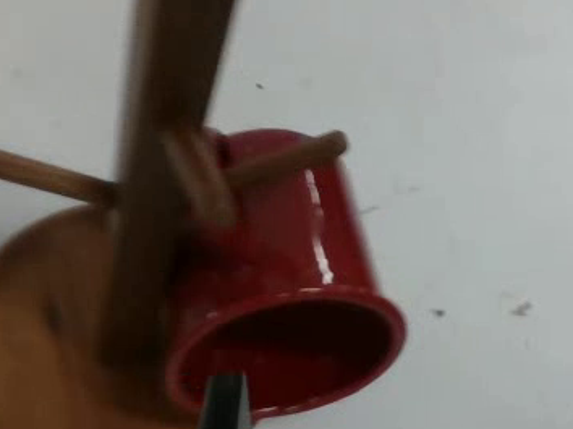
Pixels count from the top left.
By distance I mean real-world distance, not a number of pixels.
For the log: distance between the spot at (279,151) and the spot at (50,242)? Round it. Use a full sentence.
Measured point to point, the spot at (279,151) and the spot at (50,242) are 17 centimeters apart.
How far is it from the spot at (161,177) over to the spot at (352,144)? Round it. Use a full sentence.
The Euclidean distance from the spot at (161,177) to the spot at (352,144) measures 26 centimeters.
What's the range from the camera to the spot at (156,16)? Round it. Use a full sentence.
The distance between the lens and the spot at (156,16) is 25 centimeters.
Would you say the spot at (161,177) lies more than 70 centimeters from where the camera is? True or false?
false
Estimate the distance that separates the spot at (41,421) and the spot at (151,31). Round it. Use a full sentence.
The spot at (41,421) and the spot at (151,31) are 23 centimeters apart.
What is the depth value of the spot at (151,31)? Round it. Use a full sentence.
Relative to the camera, the spot at (151,31) sits at a depth of 26 centimeters.
